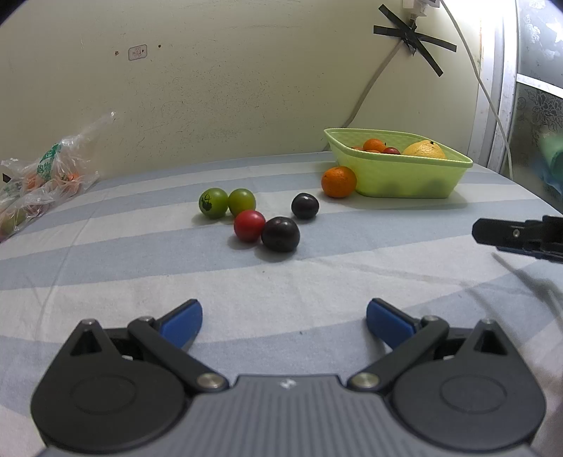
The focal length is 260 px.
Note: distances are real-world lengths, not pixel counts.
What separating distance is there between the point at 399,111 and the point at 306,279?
46.7cm

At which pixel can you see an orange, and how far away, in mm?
(338, 181), 264 mm

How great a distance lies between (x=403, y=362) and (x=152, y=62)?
48.0 cm

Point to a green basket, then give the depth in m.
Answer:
(404, 178), 0.258 m

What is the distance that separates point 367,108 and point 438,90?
20.2 centimetres

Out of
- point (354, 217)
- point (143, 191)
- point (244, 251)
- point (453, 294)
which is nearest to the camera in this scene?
point (453, 294)

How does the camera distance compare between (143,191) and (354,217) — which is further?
(143,191)

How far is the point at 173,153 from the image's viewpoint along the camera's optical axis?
0.412m

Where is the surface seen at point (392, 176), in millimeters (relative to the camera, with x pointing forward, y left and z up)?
(258, -112, 69)

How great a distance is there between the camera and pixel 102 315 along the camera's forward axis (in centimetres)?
14.5

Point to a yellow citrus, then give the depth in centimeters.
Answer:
[423, 150], 26.4 centimeters

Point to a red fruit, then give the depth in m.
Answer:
[248, 225], 0.201 m

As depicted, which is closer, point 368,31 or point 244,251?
point 244,251

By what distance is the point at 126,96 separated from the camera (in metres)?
0.329

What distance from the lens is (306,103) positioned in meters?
0.421

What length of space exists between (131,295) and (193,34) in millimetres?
400

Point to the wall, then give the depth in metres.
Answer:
(328,70), 0.392 metres

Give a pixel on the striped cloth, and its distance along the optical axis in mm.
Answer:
(140, 273), 181 mm

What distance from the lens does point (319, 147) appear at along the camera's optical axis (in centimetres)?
47.6

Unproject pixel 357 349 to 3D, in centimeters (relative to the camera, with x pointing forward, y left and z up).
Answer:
(13.1, -3.9, -5.9)

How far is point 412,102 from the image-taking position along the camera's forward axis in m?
0.456

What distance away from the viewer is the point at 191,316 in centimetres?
12.7

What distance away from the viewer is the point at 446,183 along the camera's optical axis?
0.265 m
